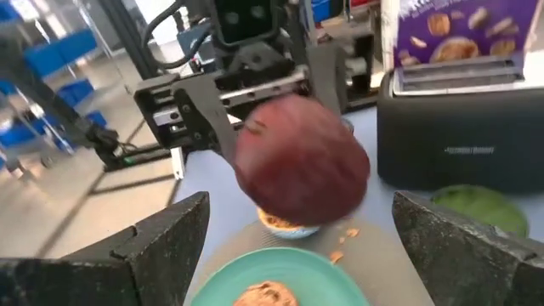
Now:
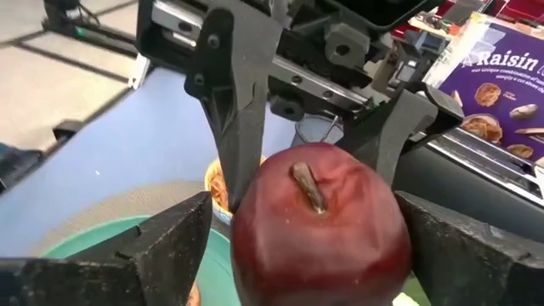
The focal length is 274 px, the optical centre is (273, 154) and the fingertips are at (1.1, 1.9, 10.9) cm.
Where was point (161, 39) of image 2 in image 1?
[172, 134]
